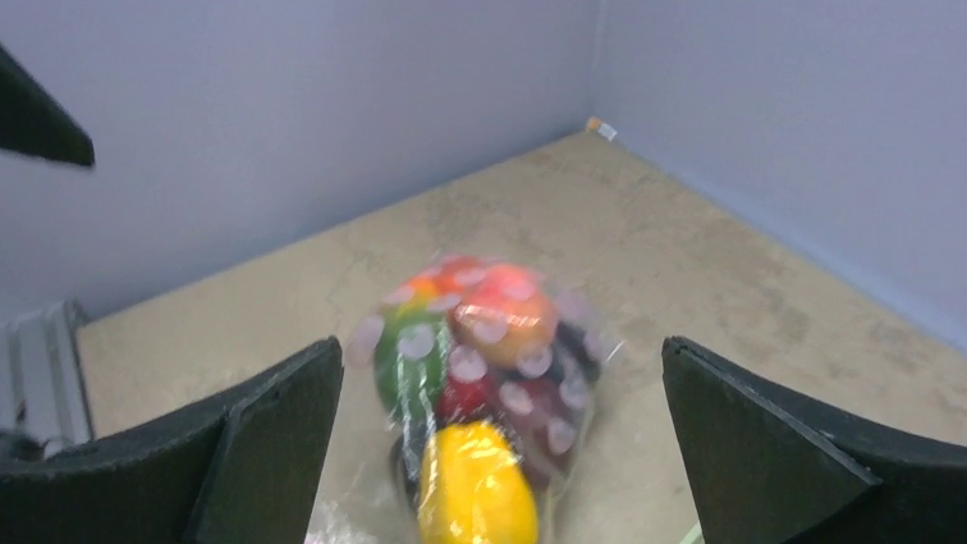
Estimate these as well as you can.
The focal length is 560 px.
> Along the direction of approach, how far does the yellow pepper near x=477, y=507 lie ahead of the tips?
3.5 cm in the pointing direction.
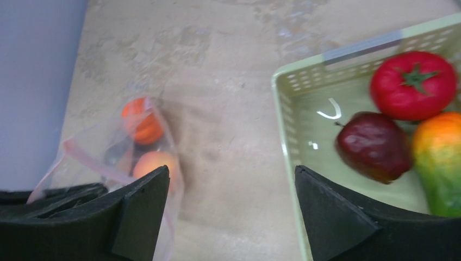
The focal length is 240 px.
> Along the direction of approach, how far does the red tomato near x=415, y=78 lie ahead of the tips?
12.8 cm in the pointing direction.
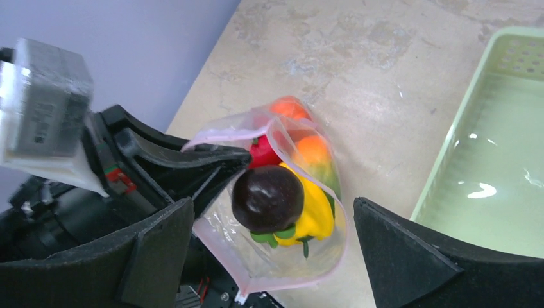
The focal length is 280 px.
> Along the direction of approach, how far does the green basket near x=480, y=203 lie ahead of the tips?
11.4 cm in the pointing direction.
